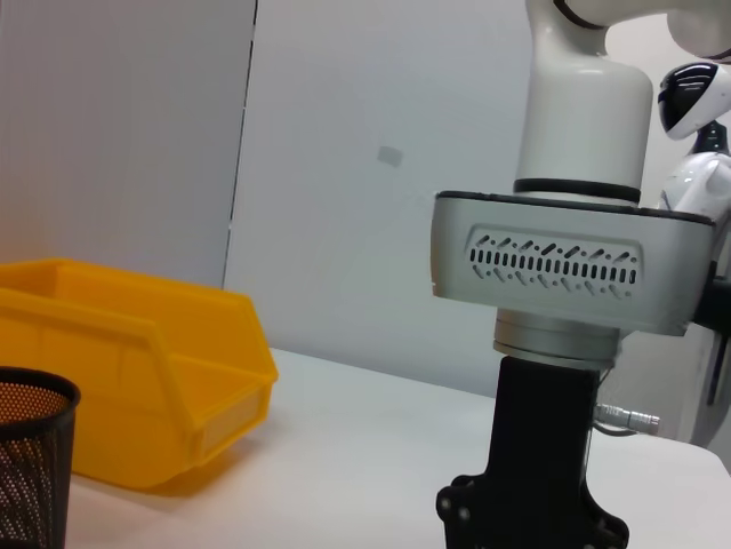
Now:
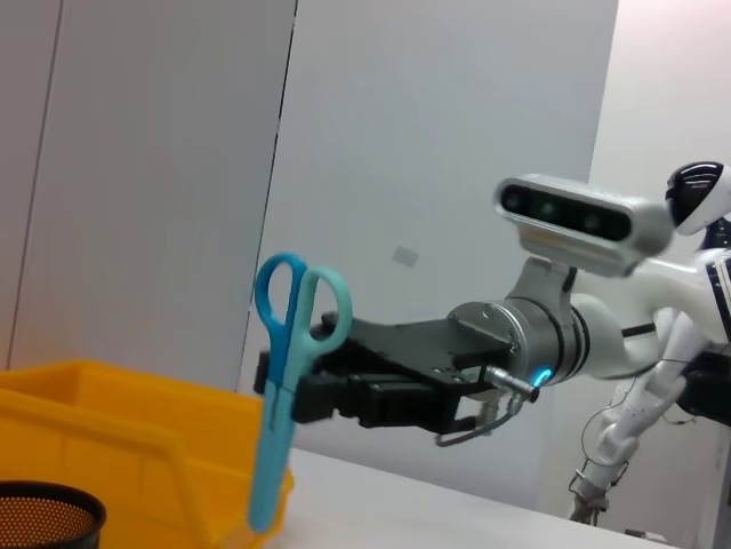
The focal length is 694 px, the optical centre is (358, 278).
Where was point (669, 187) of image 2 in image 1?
[662, 89]
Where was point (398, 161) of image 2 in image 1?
[382, 54]
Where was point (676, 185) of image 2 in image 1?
[669, 88]
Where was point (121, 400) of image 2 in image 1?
[101, 297]
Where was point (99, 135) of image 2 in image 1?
[63, 18]
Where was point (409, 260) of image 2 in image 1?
[394, 159]
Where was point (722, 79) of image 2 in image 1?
out of view
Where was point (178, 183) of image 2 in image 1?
[151, 75]
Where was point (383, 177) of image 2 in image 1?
[367, 72]
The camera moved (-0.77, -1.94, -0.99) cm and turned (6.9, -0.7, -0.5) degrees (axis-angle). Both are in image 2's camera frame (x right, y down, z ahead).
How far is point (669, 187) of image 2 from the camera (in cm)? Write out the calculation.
In image 1: (662, 89)
Lens distortion: small
Corrected for the turn = (662, 89) rotated by (-6.9, 0.7, 0.5) degrees = (666, 178)
Shift in y = 178 - 187 = -9 px, too small to triangulate
Depth ~ 211.5 cm
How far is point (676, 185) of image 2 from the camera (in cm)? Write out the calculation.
In image 1: (669, 88)
Lens distortion: small
Corrected for the turn = (669, 88) rotated by (-6.9, 0.7, 0.5) degrees = (673, 177)
Shift in y = 177 - 185 = -8 px, too small to triangulate
Depth ~ 209.6 cm
